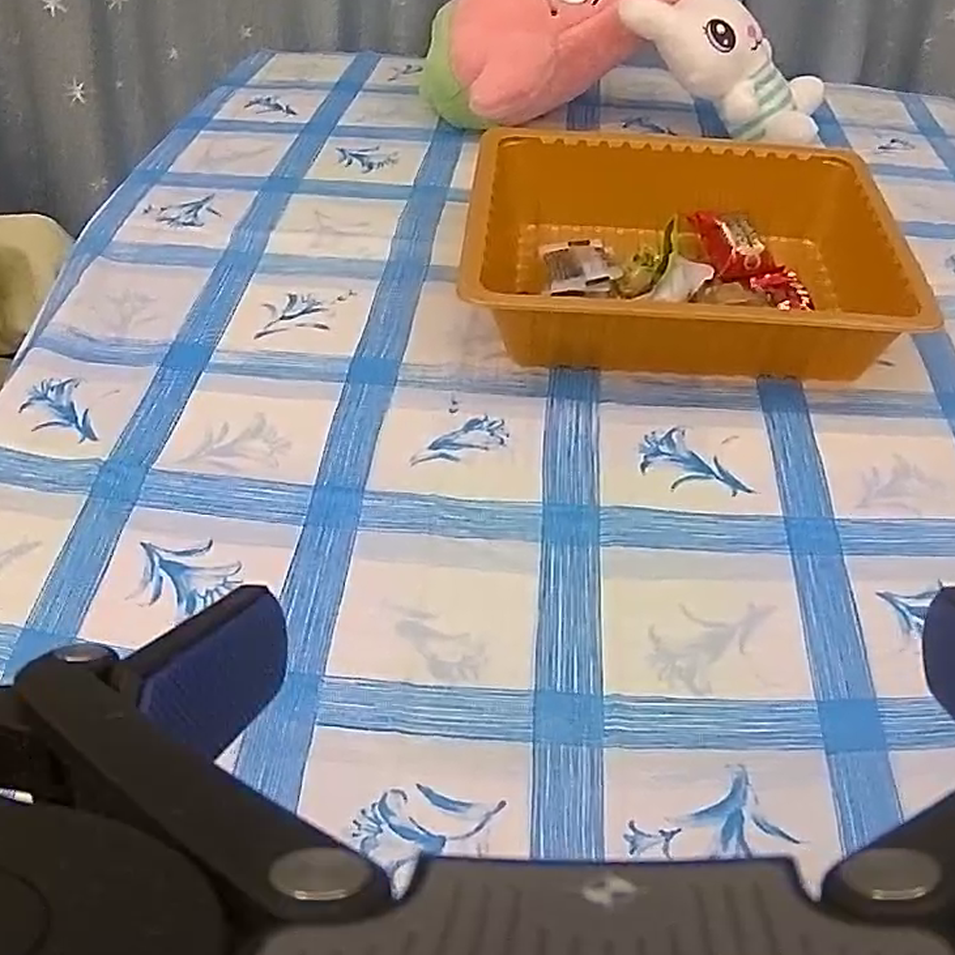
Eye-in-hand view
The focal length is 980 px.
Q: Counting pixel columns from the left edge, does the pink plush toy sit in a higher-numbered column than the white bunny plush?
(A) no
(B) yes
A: A
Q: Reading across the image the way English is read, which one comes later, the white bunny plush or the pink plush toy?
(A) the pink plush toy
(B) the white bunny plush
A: B
